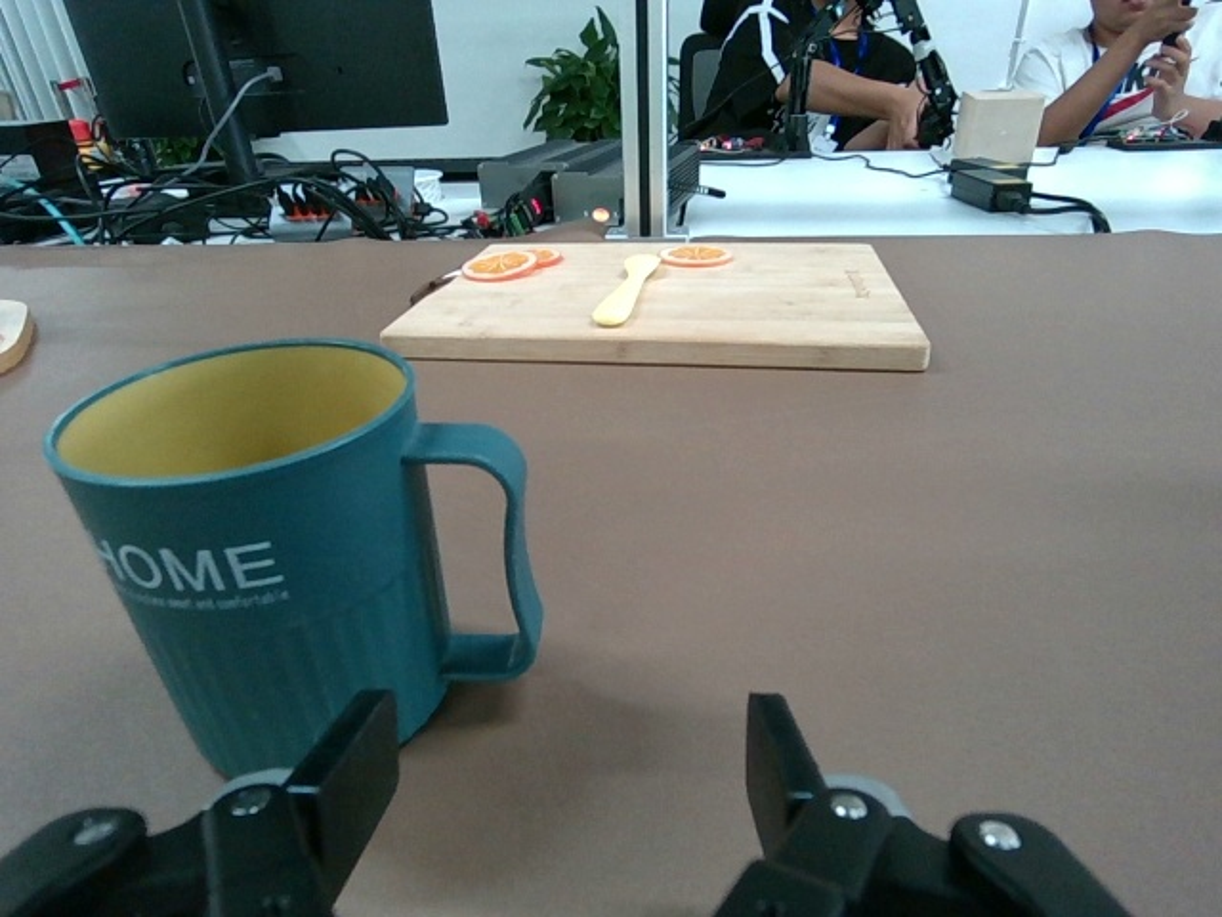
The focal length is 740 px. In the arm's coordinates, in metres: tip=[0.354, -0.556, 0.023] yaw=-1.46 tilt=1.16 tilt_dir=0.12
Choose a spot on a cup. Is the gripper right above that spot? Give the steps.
Cup: at (243, 482)
Spot straight below the gripper: (580, 839)
Gap right in the picture ≈ -0.062 m
Gap up in the picture ≈ 0.015 m
Picture right, in the arm's axes = (cos(yaw), sin(yaw)) = (cos(-1.46), sin(-1.46)) = (0.111, -0.994)
Picture up, in the arm's axes = (-sin(yaw), cos(yaw)) = (0.994, 0.111)
Move = gap right * picture right + gap up * picture up = -0.062 * (0.111, -0.994) + 0.015 * (0.994, 0.111) = (0.008, 0.063) m
New position = tip + move = (0.354, -0.556) + (0.008, 0.063) = (0.362, -0.493) m
Length of the move = sqrt(0.008^2 + 0.063^2) = 0.064 m
Lined up (within 0.02 m)? 0.064 >= 0.02, so no
